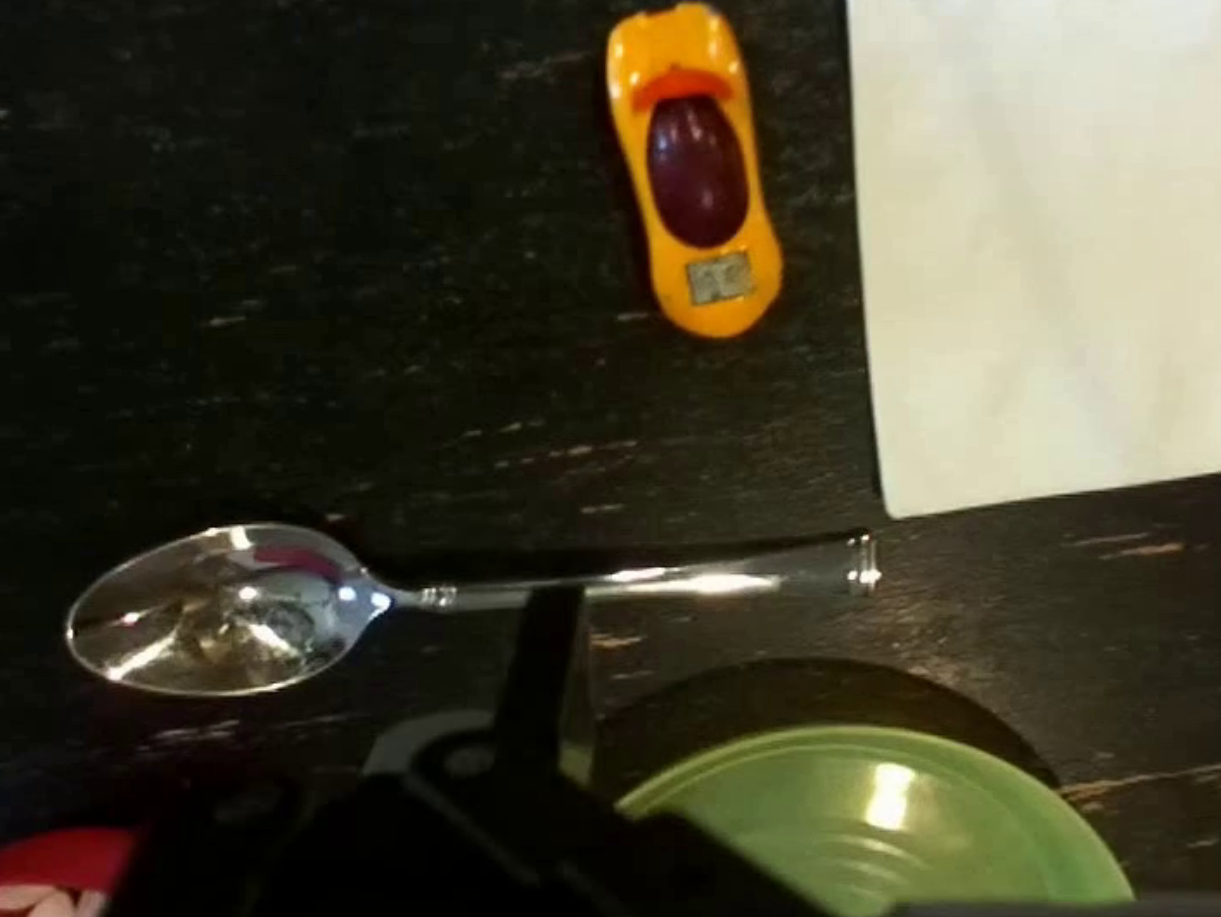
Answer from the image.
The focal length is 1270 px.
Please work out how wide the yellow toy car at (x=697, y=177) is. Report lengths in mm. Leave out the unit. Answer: 28
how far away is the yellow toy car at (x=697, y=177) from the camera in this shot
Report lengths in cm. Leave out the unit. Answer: 28.4
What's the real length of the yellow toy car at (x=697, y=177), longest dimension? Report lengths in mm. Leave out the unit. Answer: 74
